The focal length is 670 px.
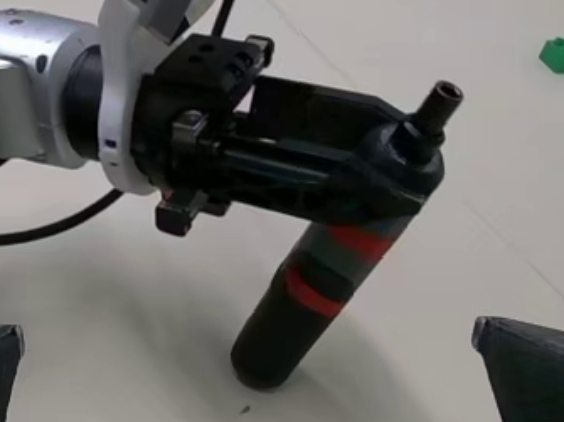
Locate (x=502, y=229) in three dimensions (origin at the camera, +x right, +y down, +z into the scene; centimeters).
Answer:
(14.5, 1.4, 46.8)

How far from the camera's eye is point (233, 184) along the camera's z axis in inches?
9.59

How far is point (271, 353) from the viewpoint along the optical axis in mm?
308

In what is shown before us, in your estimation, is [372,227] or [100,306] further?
[100,306]

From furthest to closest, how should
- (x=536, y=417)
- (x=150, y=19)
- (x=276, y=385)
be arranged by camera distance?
1. (x=276, y=385)
2. (x=150, y=19)
3. (x=536, y=417)

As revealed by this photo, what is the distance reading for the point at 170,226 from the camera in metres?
0.27

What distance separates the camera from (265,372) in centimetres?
31.7

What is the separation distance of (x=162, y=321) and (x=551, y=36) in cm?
55.0

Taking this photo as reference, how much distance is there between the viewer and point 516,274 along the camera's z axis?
0.44m

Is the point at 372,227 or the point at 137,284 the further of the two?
the point at 137,284

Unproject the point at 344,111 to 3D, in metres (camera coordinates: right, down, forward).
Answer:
(0.022, -0.036, 0.259)

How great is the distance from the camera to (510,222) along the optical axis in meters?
0.47

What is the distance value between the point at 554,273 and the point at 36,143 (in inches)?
13.09

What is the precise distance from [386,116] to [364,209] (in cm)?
3.7

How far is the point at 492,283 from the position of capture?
0.42 m

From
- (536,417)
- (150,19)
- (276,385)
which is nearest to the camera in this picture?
(536,417)

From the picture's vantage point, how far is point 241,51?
0.25m

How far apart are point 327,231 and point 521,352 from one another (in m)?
0.17

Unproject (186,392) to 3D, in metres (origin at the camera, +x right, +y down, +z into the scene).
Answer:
(-0.046, 0.089, 0.317)

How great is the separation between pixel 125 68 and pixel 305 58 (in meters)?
0.38

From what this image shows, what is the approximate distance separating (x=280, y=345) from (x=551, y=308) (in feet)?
0.65

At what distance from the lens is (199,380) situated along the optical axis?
0.32 m
